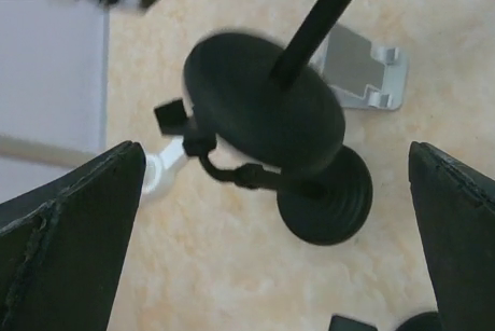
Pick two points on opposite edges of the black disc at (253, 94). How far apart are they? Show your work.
Real size ≈ 10.8 cm
Endpoints: (191, 54), (338, 149)
Size in the image = sqrt((338 - 191)^2 + (149 - 54)^2) = 175 px
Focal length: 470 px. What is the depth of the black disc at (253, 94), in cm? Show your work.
Distance = focal length * real size / size in the image = 470 * 10.8 / 175 = 29.0 cm
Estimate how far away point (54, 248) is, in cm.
9.0
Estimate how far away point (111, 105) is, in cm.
78.0
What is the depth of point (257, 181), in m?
0.406
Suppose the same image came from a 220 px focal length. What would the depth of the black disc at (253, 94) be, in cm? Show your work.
Distance = focal length * real size / size in the image = 220 * 10.8 / 175 = 13.6 cm
